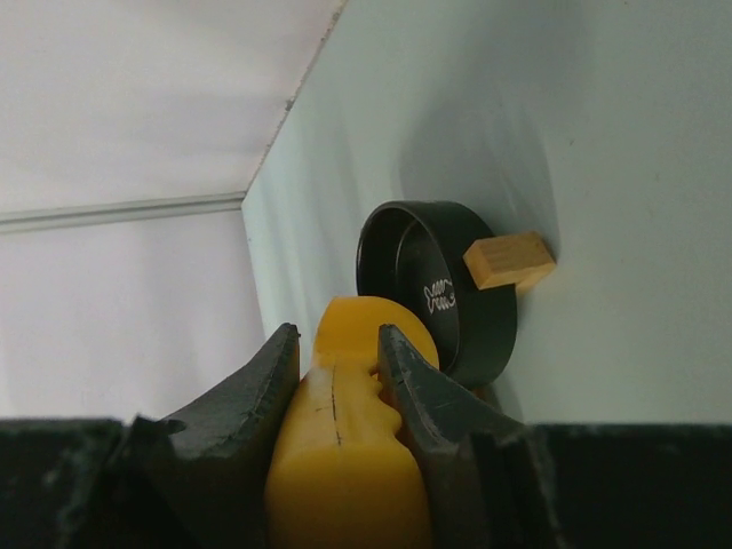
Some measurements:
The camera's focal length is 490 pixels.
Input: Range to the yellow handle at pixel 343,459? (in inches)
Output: 2.7
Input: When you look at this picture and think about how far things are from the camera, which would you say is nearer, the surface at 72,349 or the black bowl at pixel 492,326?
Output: black bowl at pixel 492,326
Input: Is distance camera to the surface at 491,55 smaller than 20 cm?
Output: no
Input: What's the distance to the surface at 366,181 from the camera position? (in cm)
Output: 45.0
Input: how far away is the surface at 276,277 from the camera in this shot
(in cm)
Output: 79.5
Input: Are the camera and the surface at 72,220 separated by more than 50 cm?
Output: yes
